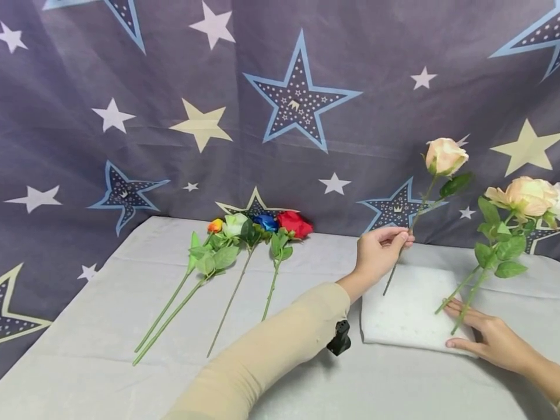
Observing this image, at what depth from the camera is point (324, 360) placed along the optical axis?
0.44m

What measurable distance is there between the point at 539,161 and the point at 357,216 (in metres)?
0.36

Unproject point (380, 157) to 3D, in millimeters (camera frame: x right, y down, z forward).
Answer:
(180, -105, 486)

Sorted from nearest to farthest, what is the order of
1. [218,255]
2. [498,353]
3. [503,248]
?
[498,353] → [503,248] → [218,255]

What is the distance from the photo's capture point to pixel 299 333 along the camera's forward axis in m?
0.33

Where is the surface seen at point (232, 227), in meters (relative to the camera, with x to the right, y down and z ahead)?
(-0.103, 0.043, 0.649)

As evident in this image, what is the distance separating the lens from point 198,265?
1.896 ft

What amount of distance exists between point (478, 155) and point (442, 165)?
0.601ft

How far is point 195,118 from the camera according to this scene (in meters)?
0.55

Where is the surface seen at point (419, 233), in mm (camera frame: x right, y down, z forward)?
(334, 64, 638)

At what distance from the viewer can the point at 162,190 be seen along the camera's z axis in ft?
2.23

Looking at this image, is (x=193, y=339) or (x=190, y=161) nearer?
(x=193, y=339)

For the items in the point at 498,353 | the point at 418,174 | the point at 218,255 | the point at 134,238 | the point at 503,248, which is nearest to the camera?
the point at 498,353

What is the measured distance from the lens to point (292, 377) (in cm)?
43.1

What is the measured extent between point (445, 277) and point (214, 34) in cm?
63.7

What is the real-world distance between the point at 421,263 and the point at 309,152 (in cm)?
36.7

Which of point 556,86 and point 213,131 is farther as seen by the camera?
point 213,131

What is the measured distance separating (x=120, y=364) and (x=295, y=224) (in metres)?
0.40

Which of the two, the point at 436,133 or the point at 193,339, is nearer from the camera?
the point at 436,133

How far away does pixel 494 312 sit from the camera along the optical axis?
1.568 ft

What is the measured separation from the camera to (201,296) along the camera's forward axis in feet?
1.81

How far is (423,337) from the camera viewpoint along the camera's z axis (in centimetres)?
44.9

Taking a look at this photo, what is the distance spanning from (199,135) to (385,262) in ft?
1.42
